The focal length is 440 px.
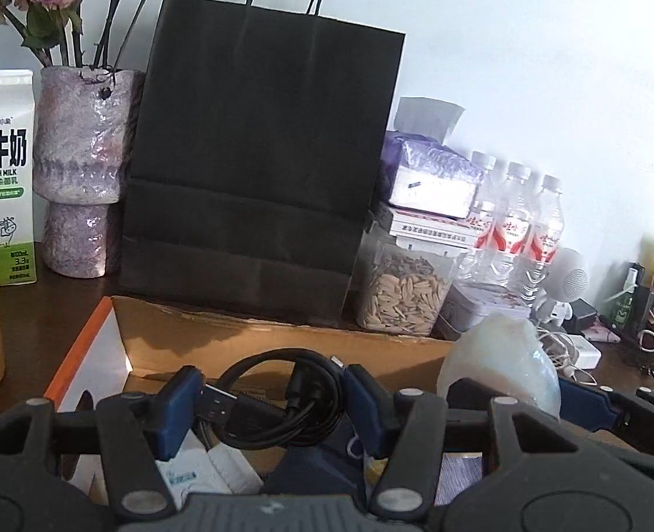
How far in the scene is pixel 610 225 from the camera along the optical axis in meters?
0.633

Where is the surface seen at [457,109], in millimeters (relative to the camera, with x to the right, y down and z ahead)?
(136, -157, 411)

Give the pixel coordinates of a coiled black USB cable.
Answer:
[282,404]

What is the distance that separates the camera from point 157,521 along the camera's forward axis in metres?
0.052

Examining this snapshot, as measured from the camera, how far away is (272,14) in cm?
38.4

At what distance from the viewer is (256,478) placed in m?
0.210

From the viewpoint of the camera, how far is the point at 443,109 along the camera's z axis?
0.427 meters

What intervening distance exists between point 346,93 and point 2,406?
0.410m

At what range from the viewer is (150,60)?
1.228 ft

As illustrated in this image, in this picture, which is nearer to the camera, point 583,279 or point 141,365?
point 141,365

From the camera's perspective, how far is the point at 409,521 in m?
0.057

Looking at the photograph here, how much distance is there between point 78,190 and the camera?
39.2cm

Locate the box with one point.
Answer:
(276, 340)

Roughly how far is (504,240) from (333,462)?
42.5 cm

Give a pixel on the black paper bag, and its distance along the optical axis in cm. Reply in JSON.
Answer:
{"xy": [265, 153], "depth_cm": 42.3}

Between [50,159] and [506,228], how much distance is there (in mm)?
559

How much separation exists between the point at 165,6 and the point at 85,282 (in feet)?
1.036

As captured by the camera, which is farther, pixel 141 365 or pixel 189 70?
pixel 189 70

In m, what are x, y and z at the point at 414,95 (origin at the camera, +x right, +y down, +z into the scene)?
(0.117, -0.216, 0.520)

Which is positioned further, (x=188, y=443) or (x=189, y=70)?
(x=189, y=70)
